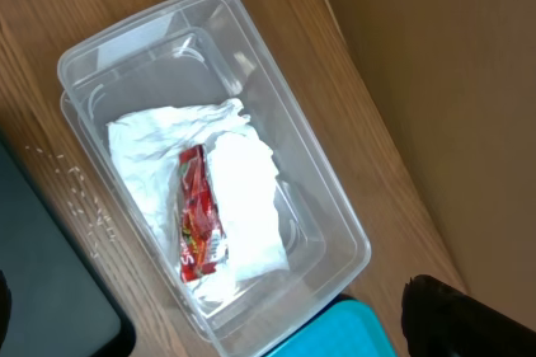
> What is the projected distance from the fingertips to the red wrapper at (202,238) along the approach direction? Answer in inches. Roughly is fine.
10 inches
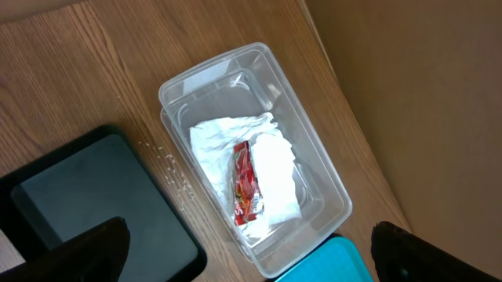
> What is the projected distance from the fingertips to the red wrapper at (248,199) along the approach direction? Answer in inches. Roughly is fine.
10 inches
